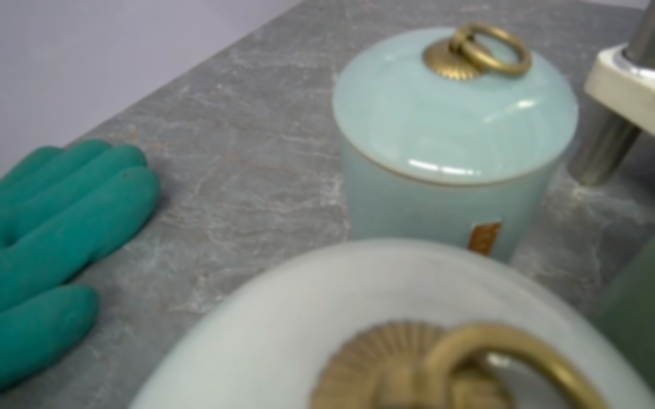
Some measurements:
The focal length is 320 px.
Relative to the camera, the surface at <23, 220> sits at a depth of 19.8 cm.
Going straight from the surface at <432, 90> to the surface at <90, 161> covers 21.1 cm.
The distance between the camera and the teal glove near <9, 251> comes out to 18.1 cm.
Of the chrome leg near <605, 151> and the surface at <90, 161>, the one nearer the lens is the chrome leg near <605, 151>.
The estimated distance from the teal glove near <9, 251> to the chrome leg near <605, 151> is 31.1 cm.
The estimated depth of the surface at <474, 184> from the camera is 8.3 cm.
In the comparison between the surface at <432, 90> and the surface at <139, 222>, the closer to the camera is the surface at <432, 90>.
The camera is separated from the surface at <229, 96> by 29.5 cm.
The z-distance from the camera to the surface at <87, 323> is 16.1 cm.
